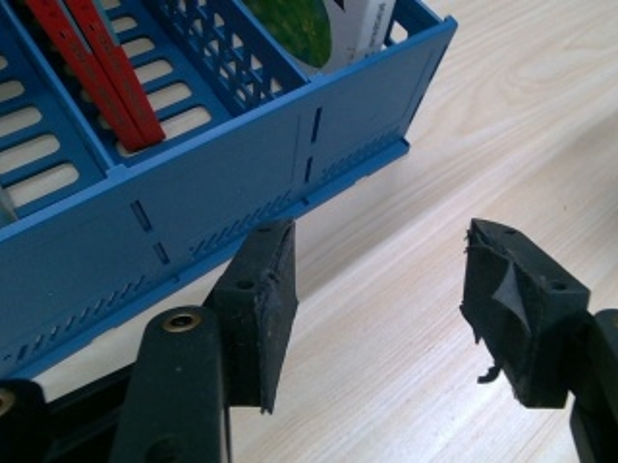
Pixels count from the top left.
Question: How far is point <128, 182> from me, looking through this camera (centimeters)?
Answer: 14.1 cm

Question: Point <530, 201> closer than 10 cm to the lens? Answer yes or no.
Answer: no

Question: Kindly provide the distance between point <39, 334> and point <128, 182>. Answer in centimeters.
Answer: 8.8 cm

